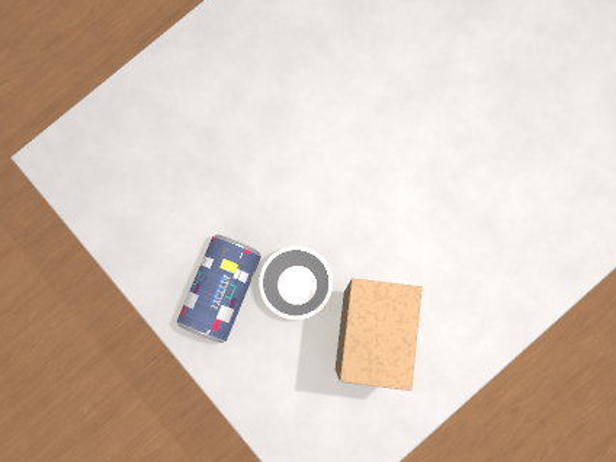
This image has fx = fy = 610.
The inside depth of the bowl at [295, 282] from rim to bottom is 41 millimeters.
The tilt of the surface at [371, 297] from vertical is 90°.
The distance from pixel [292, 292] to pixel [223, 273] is 102 millimeters.
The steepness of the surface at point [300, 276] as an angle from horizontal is 0°.
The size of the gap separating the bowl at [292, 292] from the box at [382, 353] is 16 millimeters.
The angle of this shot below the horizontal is 80°.
